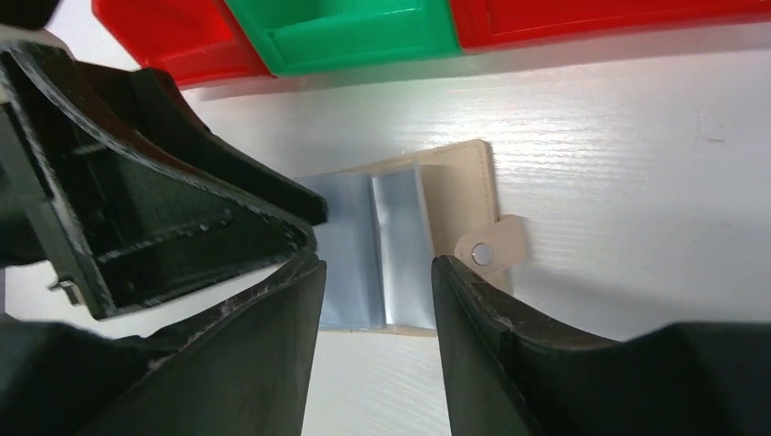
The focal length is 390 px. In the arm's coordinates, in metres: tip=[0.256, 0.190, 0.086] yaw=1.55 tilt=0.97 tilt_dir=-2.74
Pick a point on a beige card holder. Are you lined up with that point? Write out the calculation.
Beige card holder: at (456, 165)
Going straight down, the gripper lands at: (453, 246)
Error right in the picture ≈ 0.002 m
Error up in the picture ≈ 0.045 m
Picture right, in the arm's axes = (cos(yaw), sin(yaw)) = (cos(1.55), sin(1.55)) = (0.021, 1.000)
Picture up, in the arm's axes = (-sin(yaw), cos(yaw)) = (-1.000, 0.021)
Move = error right · picture right + error up · picture up = 0.002 · (0.021, 1.000) + 0.045 · (-1.000, 0.021) = (-0.045, 0.003) m
New position = tip + move = (0.256, 0.190) + (-0.045, 0.003) = (0.211, 0.193) m
Distance to move = √((-0.045)² + 0.003²) = 0.045 m
Lined up (within 0.02 m)? 0.045 ≥ 0.02, so no
